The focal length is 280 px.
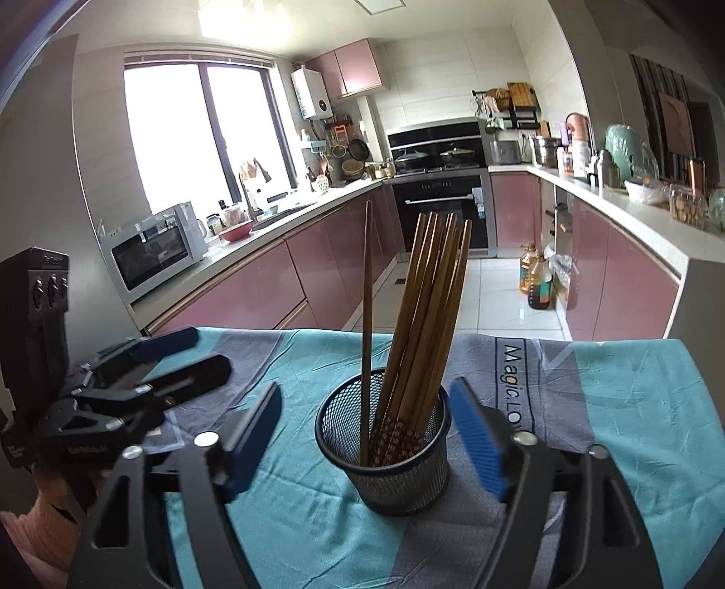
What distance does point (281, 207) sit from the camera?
180.4cm

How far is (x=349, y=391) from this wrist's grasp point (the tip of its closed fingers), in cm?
8.0

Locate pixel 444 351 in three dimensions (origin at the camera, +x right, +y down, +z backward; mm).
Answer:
(52, 24, -174)

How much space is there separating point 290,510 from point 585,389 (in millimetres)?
322

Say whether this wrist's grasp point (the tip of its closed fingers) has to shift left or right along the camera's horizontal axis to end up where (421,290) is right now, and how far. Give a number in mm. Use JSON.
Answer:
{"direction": "right", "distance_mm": 36}

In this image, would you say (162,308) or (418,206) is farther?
(418,206)

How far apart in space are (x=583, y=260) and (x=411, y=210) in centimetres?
158.9

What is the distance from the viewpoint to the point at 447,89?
6.208 ft

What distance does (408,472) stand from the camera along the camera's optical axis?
14.4 cm

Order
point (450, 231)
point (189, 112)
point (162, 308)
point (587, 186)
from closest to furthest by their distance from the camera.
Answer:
1. point (450, 231)
2. point (162, 308)
3. point (587, 186)
4. point (189, 112)

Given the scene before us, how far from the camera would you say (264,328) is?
1.061 m

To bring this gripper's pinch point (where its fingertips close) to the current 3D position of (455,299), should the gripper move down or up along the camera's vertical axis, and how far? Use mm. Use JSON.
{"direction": "up", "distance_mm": 46}

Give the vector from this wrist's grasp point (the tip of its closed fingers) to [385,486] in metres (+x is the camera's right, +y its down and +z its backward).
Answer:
(0.012, 0.073, -0.023)

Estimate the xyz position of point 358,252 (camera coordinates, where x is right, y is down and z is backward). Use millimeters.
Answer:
(-45, -419, -1856)

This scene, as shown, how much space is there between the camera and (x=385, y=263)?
2279 mm

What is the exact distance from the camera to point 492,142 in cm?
178.4

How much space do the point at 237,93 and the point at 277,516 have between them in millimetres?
2467

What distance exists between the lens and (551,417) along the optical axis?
214 millimetres

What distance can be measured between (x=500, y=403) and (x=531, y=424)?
0.041 meters

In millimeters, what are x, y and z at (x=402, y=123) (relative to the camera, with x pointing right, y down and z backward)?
(364, -1864, -2250)

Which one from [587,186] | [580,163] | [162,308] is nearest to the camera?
[162,308]

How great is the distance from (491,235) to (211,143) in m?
2.232

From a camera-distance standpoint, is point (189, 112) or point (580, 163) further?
point (189, 112)

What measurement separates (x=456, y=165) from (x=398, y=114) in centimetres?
87.1

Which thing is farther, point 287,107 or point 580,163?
point 287,107

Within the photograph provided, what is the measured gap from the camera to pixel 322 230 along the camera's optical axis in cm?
145.8

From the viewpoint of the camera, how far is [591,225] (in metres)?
0.721
